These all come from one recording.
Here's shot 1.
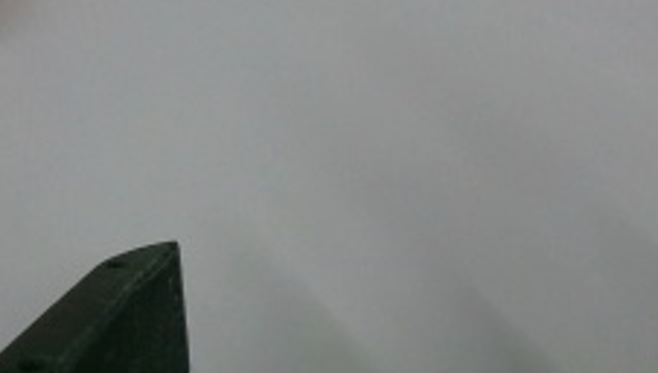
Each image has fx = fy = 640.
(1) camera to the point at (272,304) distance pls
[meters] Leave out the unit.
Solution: 0.124
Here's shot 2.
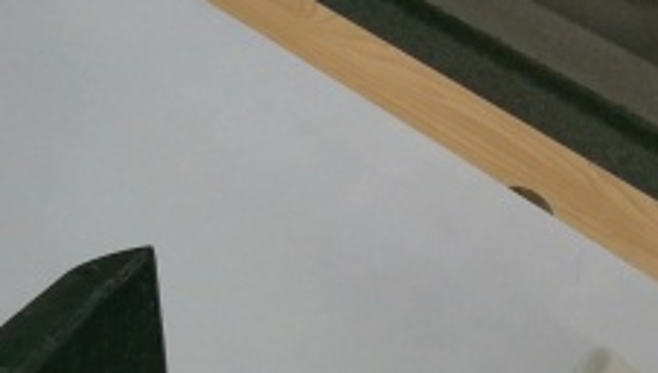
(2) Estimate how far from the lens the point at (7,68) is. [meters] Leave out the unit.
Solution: 0.478
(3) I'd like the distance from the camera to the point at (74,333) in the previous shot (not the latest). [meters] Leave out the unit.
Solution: 0.069
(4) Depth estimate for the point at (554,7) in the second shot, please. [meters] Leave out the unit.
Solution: 1.638
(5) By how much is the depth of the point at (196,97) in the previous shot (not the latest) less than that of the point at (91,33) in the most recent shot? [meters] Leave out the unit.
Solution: 0.360
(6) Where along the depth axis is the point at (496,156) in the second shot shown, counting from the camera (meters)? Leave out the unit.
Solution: 0.497
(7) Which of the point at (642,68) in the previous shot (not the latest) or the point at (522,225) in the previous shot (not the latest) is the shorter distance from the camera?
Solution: point at (522,225) in the previous shot (not the latest)
